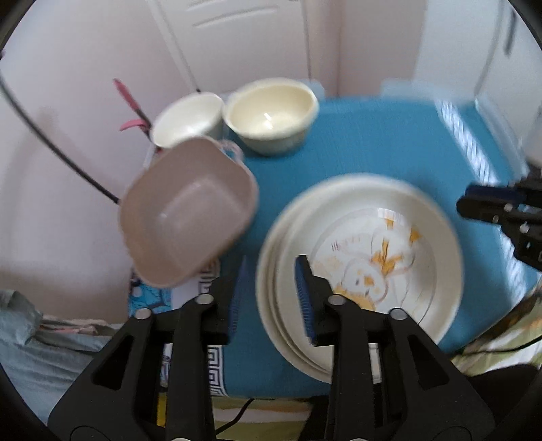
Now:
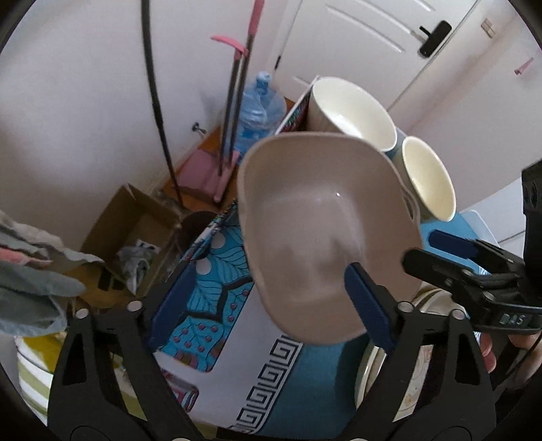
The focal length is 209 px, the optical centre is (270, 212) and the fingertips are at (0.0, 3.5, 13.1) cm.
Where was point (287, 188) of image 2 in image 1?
[169, 202]
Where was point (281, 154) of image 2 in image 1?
[145, 191]
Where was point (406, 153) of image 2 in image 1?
[234, 113]
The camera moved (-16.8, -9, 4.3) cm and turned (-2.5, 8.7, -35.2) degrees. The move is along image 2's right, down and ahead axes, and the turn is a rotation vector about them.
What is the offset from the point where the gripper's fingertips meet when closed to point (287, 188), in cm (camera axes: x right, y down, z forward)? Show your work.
Match in image 1: (169, 202)
Lens distortion: too large to triangulate
Depth ≈ 18.9 cm
Right of the camera = (x − centre x) × depth / focal length = (287 − 270) × 18.9 / 209 = 1.5 cm
Down from the camera = (y − centre y) × depth / focal length = (188 − 212) × 18.9 / 209 = -2.2 cm
Offset = (right, down, depth) − fingertips = (1.5, -2.2, 18.9) − (0.0, 3.5, 13.1) = (1.5, -5.7, 5.8) cm
If I closed now, would that point be between the fingertips? no
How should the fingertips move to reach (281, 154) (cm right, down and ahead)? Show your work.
Match in image 1: (145, 191)
Lens distortion: too large to triangulate
Depth ≈ 16.1 cm
Right of the camera = (x − centre x) × depth / focal length = (281 − 270) × 16.1 / 209 = 0.8 cm
Down from the camera = (y − centre y) × depth / focal length = (154 − 212) × 16.1 / 209 = -4.5 cm
Offset = (right, down, depth) − fingertips = (0.8, -4.5, 16.1) − (0.0, 3.5, 13.1) = (0.8, -8.0, 3.0) cm
If I closed now, would that point be between the fingertips? no
